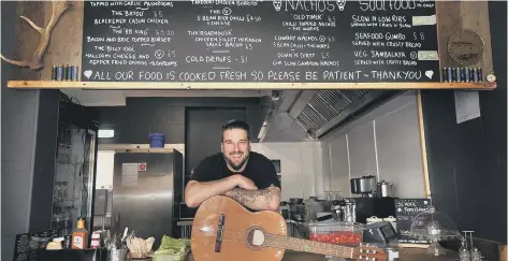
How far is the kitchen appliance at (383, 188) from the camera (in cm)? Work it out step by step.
Edge pixels: (383, 180), (383, 197)
True size ≈ 15.3 cm
Size in the image = 197 - 180 = 17 px
Focal length ≈ 370 px
Distance = focal length * true size / size in the image = 370 * 15.3 / 17 = 333.0 cm
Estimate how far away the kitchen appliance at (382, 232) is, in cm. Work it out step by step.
Edge pixels: (362, 234), (397, 234)
True size ≈ 24.0 cm
Size in the image = 397 - 362 = 35 px
Distance = focal length * true size / size in the image = 370 * 24.0 / 35 = 253.7 cm
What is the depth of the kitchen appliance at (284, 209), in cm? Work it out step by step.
Edge pixels: (285, 201), (284, 219)
True size ≈ 27.8 cm
Size in the image = sqrt((285 - 284)^2 + (219 - 201)^2) = 18 px
Distance = focal length * true size / size in the image = 370 * 27.8 / 18 = 571.4 cm
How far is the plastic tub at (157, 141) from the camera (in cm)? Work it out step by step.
Edge pixels: (149, 140), (165, 140)
True size ≈ 24.2 cm
Size in the image = 165 - 149 = 16 px
Distance = focal length * true size / size in the image = 370 * 24.2 / 16 = 559.6 cm
